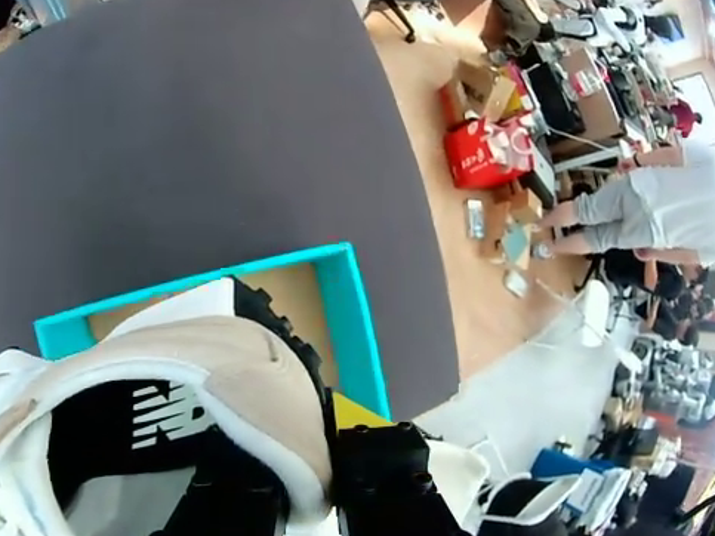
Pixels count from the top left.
Question: Which lies at the greater depth: the point at x=566, y=332 or the point at x=493, y=492?
Answer: point at x=566, y=332

Question: Which object has the greater depth, the point at x=501, y=202 or the point at x=58, y=242?
Answer: point at x=501, y=202

Question: Between the point at x=504, y=209 and the point at x=453, y=459, which is nearer the lens?
Answer: point at x=453, y=459

Question: What is the depth value of the point at x=539, y=169 (feet)? A rough figure will do.
Answer: 5

Question: How far off is the point at x=539, y=169 from the point at x=501, y=202 (feet)? A rough figure will do.
Answer: 1

Question: What distance separates the point at x=453, y=459 from the point at x=504, y=209 (feet)? A rough figure will do.
Answer: 4

